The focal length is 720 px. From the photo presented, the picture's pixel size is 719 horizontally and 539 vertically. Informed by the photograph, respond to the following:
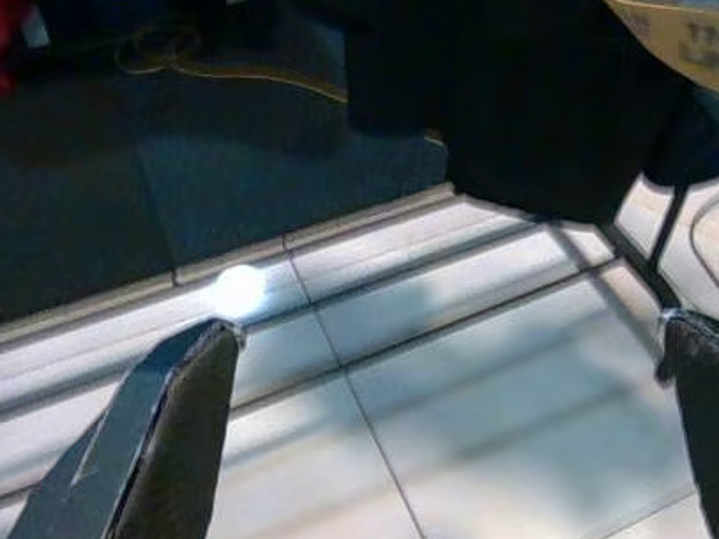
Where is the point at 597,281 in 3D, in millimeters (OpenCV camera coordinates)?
(361, 19, 1067)

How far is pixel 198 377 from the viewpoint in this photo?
96 mm

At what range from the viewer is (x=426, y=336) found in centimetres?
103.1

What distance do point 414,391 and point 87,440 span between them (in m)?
0.92

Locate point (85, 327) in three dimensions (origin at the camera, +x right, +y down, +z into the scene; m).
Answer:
(-0.395, 0.084, 1.084)

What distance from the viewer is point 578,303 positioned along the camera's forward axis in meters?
1.05

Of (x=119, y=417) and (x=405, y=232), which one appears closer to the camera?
(x=119, y=417)

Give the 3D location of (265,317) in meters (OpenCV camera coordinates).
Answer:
(-0.135, 0.069, 1.072)

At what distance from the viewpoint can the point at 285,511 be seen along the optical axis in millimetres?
900

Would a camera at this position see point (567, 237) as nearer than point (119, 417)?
No

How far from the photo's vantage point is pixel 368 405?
3.194ft

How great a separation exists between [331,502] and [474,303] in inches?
13.77

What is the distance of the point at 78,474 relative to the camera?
0.08 m

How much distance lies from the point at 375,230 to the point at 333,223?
7.2 cm

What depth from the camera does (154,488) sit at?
79mm

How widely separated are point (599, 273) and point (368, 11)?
71.5cm

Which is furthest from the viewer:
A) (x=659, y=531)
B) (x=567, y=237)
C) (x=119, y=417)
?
(x=567, y=237)

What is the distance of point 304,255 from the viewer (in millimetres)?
1144

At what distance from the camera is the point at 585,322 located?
1027mm

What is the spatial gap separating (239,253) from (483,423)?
0.47 metres

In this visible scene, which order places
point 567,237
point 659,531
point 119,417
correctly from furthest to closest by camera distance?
1. point 567,237
2. point 659,531
3. point 119,417

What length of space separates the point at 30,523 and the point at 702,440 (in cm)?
8.3

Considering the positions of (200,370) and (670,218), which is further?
(670,218)
